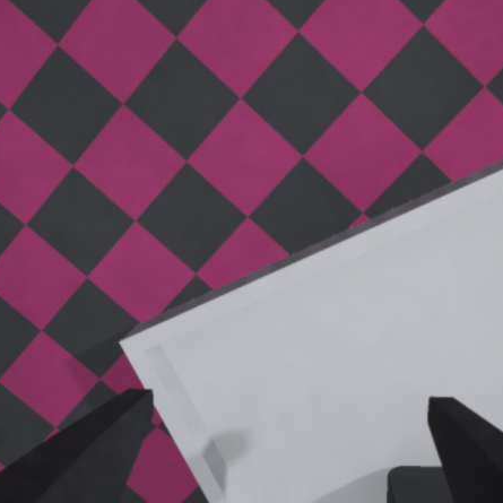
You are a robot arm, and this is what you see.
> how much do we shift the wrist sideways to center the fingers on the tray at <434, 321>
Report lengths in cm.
right by 4.4
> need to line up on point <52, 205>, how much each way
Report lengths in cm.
left by 7.5, up by 4.5
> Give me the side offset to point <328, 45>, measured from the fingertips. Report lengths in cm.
right by 1.0
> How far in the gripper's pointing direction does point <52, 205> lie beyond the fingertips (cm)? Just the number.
3.7
